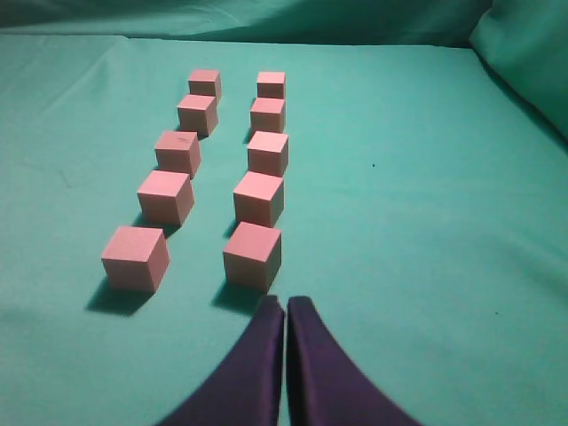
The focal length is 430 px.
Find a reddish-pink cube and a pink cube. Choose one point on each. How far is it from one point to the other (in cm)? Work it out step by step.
Reddish-pink cube: at (178, 154), depth ≈ 36.7 cm
Pink cube: at (135, 257), depth ≈ 26.1 cm
Difference across the image ≈ 7.2 cm
Depth difference = 36.7 − 26.1 = 10.6 cm
Distance = √(difference across the image² + depth difference²) = √(7.2² + 10.6²) = 12.8 cm
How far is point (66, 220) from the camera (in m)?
0.324
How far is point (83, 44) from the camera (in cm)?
64.4
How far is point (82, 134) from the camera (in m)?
0.435
